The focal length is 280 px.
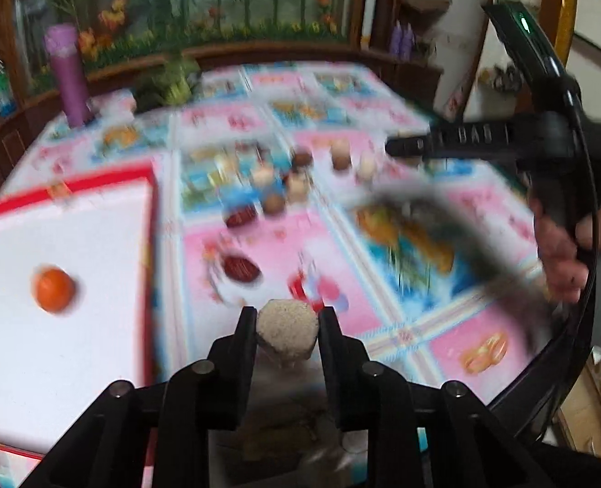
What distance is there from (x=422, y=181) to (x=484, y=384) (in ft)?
0.772

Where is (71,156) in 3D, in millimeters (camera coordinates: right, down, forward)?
(-342, -134, 299)

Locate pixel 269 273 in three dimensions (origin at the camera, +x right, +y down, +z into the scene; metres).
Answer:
(-0.022, 0.021, 0.197)

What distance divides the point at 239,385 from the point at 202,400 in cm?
1.2

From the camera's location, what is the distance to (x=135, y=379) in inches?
5.07

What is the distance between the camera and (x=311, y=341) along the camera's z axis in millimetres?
105

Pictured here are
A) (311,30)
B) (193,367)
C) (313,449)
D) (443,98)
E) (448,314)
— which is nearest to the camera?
(193,367)

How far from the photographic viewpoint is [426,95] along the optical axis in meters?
1.415

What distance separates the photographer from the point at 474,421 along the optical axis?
5.3cm

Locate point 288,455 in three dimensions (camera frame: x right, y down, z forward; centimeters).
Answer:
(-0.4, 10.9, 11.4)

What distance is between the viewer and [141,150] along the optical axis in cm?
30.6

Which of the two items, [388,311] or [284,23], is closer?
[388,311]

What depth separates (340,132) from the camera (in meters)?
0.366

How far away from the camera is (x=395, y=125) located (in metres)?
0.416

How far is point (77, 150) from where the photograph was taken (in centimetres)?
30.9

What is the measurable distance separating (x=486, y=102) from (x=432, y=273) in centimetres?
137.4

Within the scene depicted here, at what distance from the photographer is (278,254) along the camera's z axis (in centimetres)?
21.0

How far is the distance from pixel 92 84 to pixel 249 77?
92.2cm

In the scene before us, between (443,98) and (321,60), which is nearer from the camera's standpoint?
(321,60)

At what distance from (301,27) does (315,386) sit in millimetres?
1523

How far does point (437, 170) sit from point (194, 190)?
0.979ft

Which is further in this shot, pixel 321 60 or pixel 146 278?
pixel 321 60

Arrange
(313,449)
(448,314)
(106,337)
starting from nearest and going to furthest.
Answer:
1. (313,449)
2. (106,337)
3. (448,314)
